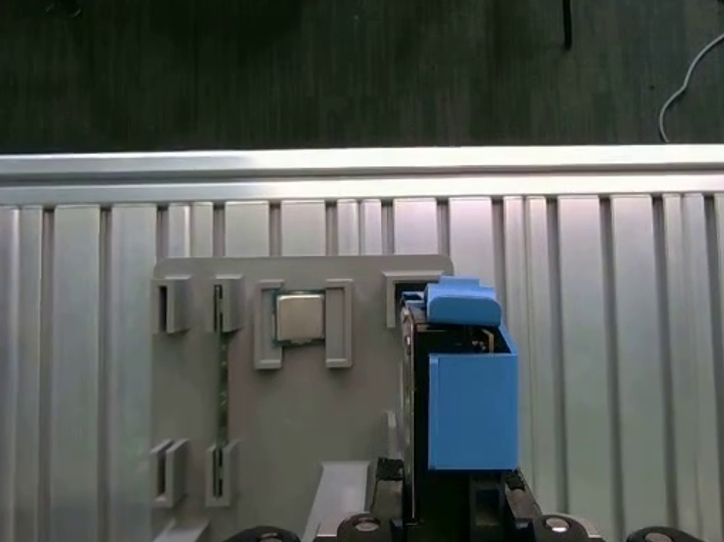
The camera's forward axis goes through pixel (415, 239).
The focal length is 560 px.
Express the location of the small square chip relative to the camera as a 3D vector in m, with the axes being x right, y down, z forward.
(-0.077, 0.050, 0.375)

